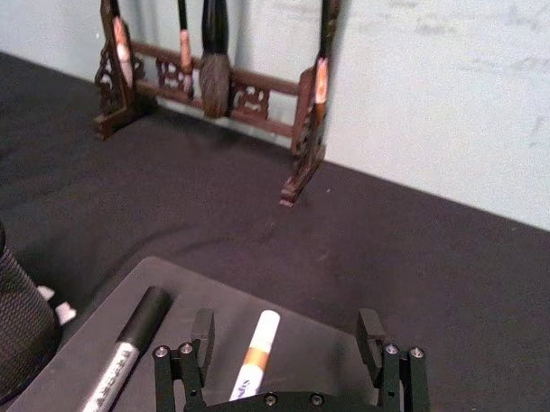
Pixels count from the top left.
**How much distance separates the camera from the spot at pixel column 348, row 153? Answer in a sentence.**
Its depth is about 41.2 cm.

**How far off is the spot at pixel column 160, row 126 from whoever took this picture? Answer in a sentence.**
It's roughly 46.3 cm from the lens.

**What depth would a depth sensor at the camera report for the spot at pixel column 178, row 252? Tell me briefly.**
Around 30.9 cm.

**Measure how far the spot at pixel column 536, row 169 and the spot at pixel column 178, row 252 are from each other. Tell me briefly.**
Just about 33.3 cm.

